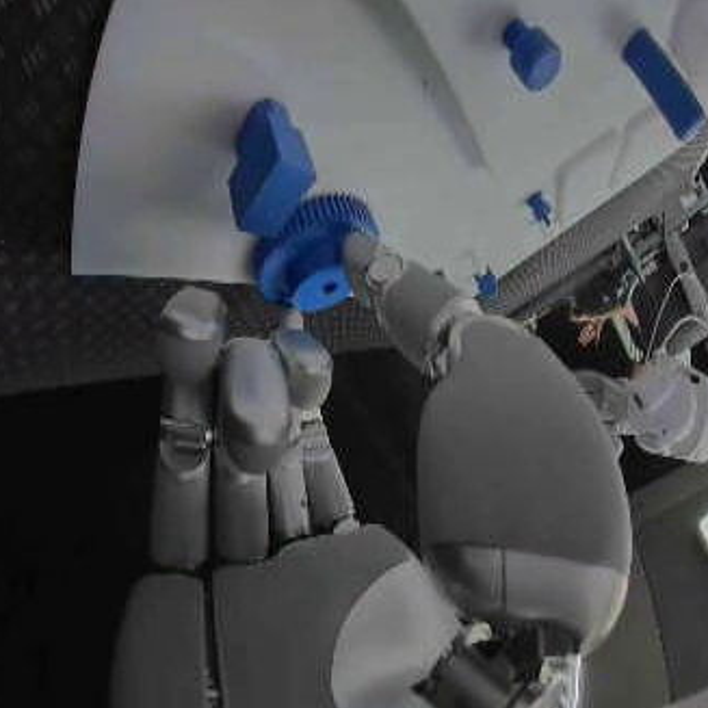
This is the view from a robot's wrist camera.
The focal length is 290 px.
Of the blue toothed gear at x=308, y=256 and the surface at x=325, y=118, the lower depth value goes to the surface at x=325, y=118.
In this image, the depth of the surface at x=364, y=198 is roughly 124 mm.
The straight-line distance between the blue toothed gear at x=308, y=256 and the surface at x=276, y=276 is 17 mm.
